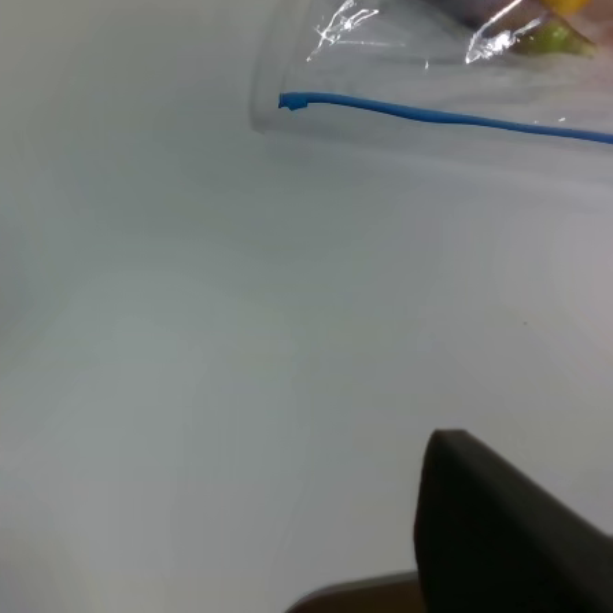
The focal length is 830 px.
From the fingertips, the distance to the blue strip comes to 0.437 meters.
